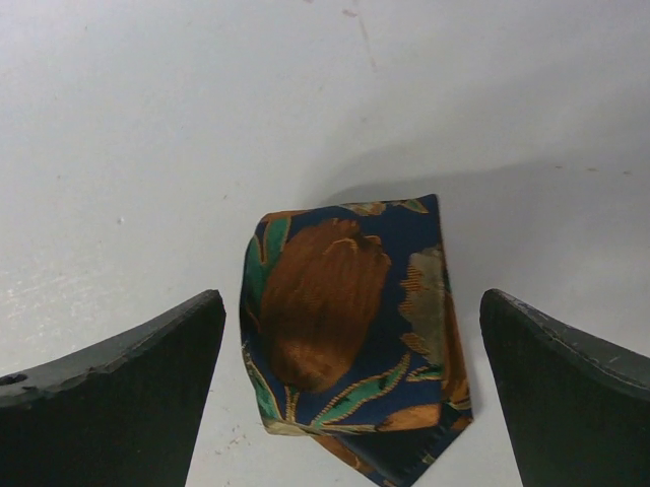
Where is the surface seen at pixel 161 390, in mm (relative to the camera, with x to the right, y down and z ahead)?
(-38, 34, 104)

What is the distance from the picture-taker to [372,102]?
19.6 cm

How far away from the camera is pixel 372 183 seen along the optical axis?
0.20 meters

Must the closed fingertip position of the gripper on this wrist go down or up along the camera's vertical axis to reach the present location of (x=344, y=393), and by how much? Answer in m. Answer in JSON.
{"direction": "down", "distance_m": 0.033}

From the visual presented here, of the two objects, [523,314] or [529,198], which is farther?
[529,198]

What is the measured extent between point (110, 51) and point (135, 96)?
24 millimetres

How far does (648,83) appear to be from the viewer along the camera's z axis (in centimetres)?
17.9

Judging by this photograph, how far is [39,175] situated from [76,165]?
0.066ft

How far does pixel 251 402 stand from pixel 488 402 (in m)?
0.12

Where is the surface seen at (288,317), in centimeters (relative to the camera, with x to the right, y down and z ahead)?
(-1.2, 2.5, 14.8)

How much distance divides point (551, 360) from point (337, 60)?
15.6 centimetres

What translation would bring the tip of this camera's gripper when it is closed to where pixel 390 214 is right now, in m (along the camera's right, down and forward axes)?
(0.015, -0.028, 0.007)

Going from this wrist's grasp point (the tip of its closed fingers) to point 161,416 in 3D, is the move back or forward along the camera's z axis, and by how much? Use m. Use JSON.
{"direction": "back", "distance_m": 0.045}

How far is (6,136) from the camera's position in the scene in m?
0.22

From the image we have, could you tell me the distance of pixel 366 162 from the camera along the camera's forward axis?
19.9 centimetres

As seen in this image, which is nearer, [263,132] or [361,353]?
[361,353]

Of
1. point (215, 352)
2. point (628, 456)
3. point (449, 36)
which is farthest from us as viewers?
point (449, 36)

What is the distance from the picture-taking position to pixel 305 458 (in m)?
0.22

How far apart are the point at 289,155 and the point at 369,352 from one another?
102 mm

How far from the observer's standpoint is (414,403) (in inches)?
5.78

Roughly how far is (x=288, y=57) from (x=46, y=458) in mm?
177

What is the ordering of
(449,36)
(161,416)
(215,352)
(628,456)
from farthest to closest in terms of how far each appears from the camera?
(449,36)
(215,352)
(161,416)
(628,456)

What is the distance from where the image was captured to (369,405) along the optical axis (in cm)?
15.0

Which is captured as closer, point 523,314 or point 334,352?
point 523,314

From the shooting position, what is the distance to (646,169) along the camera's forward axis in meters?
0.18

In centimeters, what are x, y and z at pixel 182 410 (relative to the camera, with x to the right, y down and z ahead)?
(-3.7, 4.3, 11.5)

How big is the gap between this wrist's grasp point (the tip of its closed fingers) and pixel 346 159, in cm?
7.6
